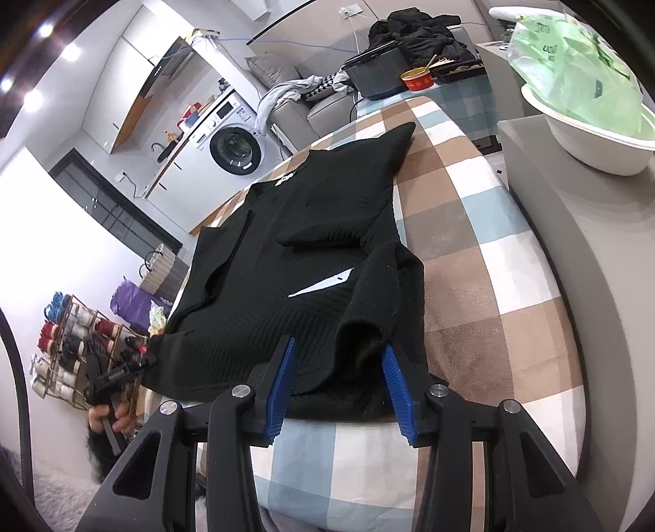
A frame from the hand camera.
**Question:** depth of the point at (473, 99)
(Unit: millimetres)
**Answer:** 574

**Question:** How far is the point at (245, 79) to the point at (170, 170), in millimetres?
**Answer:** 1219

**Question:** Along the viewing direction, how far away is the point at (389, 289), in millimetres?
**Answer:** 138

**Question:** So how far is the point at (264, 440) from the point at (473, 99), in millimetres?
**Answer:** 947

**Question:** what depth is the point at (245, 79) at
(Unit: millimetres)
**Answer:** 1238

